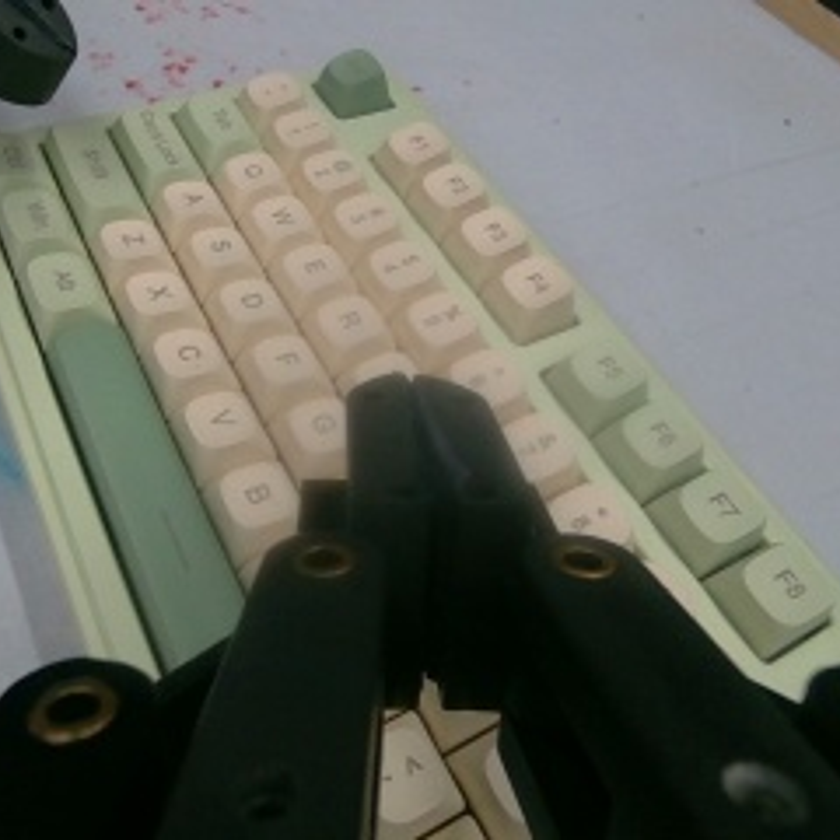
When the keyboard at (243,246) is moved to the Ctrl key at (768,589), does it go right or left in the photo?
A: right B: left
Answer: A: right
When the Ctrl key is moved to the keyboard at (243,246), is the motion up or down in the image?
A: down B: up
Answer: B: up
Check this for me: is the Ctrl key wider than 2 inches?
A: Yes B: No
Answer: B: No
